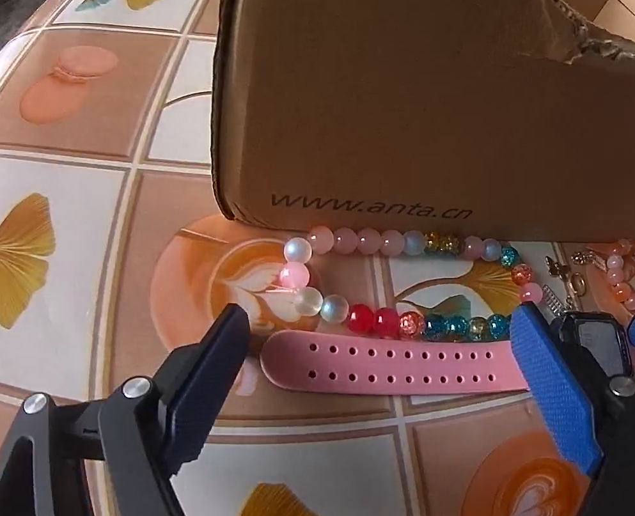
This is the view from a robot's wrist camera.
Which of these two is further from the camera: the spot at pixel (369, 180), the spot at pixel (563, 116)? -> The spot at pixel (369, 180)
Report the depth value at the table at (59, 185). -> 13.5 centimeters
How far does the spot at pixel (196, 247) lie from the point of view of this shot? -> 13.9 centimeters
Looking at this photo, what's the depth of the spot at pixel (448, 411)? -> 12.8 centimeters
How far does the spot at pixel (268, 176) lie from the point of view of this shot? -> 11.8 centimeters
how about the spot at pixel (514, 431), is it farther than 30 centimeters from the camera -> No
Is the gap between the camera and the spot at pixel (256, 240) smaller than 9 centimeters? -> No
